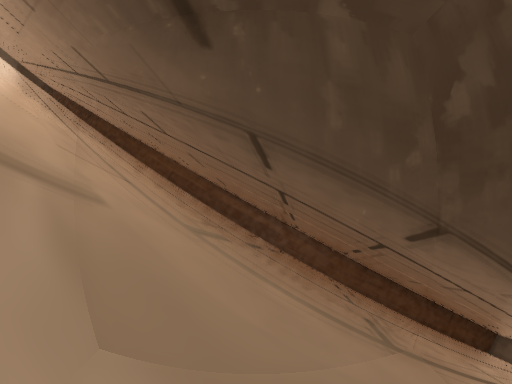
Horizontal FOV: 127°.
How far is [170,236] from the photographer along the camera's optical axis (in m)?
0.200

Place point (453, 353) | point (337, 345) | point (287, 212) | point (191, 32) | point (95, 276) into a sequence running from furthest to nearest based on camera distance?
point (287, 212), point (453, 353), point (191, 32), point (337, 345), point (95, 276)

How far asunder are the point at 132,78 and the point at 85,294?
17.01 inches

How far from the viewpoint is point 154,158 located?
1899 mm

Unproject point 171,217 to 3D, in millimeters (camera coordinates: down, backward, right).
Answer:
(34, -298, -114)

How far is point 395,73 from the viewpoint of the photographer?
0.104 metres

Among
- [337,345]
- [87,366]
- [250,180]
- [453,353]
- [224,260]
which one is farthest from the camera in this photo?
[250,180]

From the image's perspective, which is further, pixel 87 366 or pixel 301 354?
pixel 301 354

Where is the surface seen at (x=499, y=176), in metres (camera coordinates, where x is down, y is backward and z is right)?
(-0.011, -0.100, 0.175)

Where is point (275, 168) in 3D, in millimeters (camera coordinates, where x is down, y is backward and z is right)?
(-44, -429, 36)

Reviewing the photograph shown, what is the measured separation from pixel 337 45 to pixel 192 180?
170.8 cm

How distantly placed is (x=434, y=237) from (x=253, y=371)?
33.2 cm

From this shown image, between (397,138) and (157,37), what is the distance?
0.250 meters

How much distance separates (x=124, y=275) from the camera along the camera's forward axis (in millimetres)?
85

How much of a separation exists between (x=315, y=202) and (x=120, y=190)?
38.8 centimetres

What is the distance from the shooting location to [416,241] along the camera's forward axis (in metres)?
0.331

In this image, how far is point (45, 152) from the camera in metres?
0.151

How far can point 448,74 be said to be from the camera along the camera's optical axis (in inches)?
3.10

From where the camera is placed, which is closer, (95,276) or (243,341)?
(95,276)

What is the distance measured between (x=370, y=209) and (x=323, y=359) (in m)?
0.278

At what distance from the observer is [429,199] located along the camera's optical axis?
0.645 feet

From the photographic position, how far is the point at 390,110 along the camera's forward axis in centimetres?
13.3

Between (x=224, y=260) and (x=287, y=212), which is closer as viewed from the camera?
(x=224, y=260)
